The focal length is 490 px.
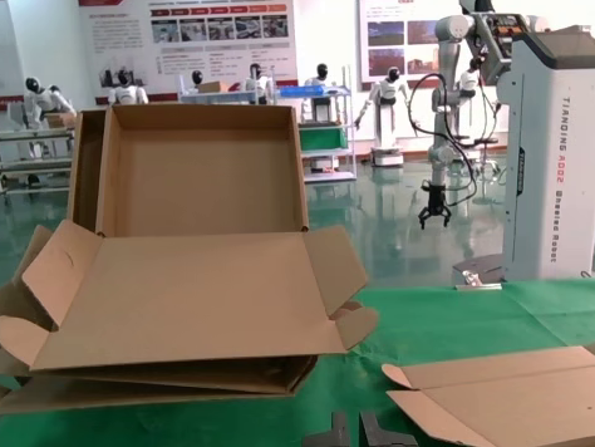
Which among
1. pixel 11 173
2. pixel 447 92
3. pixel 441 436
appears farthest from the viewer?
pixel 11 173

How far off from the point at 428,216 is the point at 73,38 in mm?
4487

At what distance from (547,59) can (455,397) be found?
1581 mm

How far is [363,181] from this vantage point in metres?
5.359

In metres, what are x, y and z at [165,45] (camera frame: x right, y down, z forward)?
(-1.519, -2.041, 5.817)

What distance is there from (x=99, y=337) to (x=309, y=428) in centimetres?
20.2

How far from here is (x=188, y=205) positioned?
66.2cm

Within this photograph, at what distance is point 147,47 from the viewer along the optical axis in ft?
19.081

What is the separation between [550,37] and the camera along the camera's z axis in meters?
1.706

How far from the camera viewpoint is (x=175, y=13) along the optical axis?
5.733m

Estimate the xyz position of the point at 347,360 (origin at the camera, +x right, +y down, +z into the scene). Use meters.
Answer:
(0.056, 0.155, 0.547)

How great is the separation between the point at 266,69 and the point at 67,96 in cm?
232.7

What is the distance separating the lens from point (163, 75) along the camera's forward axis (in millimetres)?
5912

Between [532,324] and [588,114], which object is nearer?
[532,324]

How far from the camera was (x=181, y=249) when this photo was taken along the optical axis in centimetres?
56.9

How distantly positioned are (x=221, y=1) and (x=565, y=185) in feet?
16.405

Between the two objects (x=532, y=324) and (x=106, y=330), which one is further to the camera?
(x=532, y=324)

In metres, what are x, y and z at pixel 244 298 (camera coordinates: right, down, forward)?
(-0.051, 0.073, 0.481)

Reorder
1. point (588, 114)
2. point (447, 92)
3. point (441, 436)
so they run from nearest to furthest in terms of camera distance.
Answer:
point (441, 436) < point (588, 114) < point (447, 92)

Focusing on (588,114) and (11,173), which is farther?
(11,173)

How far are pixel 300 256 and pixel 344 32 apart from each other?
5.799 m

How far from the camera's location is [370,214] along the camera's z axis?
4278mm

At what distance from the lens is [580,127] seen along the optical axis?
1676 millimetres
